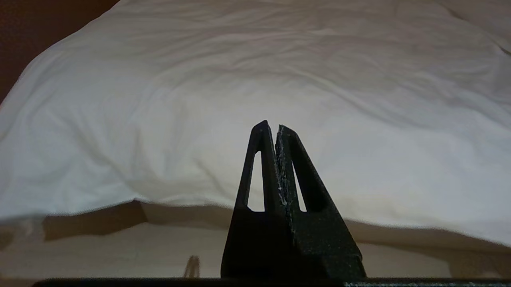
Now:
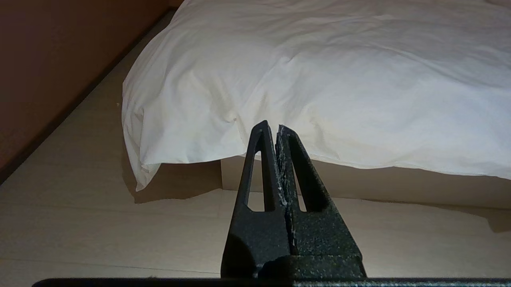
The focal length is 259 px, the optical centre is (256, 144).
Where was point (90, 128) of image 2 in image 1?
hidden
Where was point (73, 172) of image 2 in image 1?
out of view
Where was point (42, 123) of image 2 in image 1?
out of view
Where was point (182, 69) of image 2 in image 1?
[40, 102]
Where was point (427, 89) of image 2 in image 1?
[341, 128]
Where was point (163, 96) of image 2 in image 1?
[15, 135]
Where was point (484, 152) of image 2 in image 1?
[416, 206]
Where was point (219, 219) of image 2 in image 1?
[135, 261]
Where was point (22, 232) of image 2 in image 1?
out of view
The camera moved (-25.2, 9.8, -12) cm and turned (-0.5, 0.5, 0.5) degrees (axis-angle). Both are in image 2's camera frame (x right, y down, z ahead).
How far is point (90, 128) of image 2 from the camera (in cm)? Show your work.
In image 1: hidden, so can't triangulate
Estimated depth ≈ 123.4 cm
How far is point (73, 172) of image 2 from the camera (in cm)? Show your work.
In image 1: out of view, so can't triangulate
Estimated depth ≈ 105.0 cm
